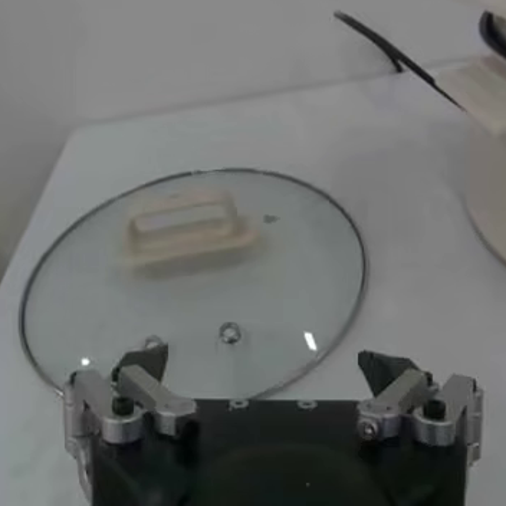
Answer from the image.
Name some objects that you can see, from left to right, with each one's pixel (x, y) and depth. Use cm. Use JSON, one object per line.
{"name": "glass pot lid", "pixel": [247, 278], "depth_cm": 36.6}
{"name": "black power cord", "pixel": [397, 58], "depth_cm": 47.7}

